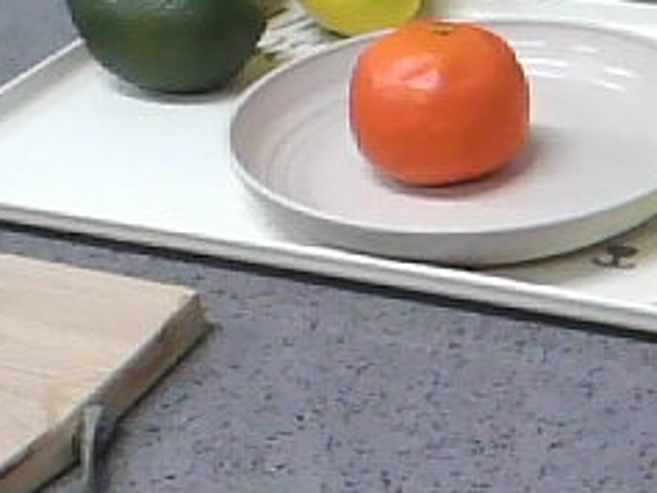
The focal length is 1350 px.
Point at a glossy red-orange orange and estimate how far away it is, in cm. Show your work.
Position in the image: (436, 87)
Edges: (350, 102), (528, 102)
Apparent size = 528 - 350 = 178 px
Physical size ≈ 6.9 cm
Distance = focal length * physical size / apparent size = 1350 * 6.9 / 178 = 52.3 cm
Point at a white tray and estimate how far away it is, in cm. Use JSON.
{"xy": [67, 148], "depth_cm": 60.8}
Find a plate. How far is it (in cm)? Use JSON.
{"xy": [627, 114], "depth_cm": 58.1}
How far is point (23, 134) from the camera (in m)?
0.623
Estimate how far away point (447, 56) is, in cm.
51.3
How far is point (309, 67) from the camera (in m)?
0.602
